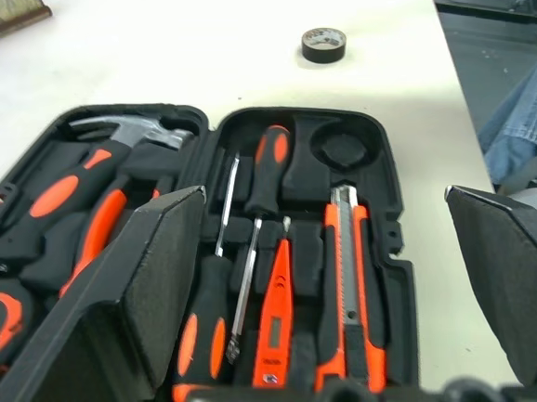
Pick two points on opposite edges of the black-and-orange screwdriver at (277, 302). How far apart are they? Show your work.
True size ≈ 1.7 cm
Endpoints: (263, 301), (292, 304)
Size in the image = √((292 − 263)² + (304 − 301)²) = 29 px
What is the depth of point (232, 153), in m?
0.298
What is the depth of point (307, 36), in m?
0.432
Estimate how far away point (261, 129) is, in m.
0.319
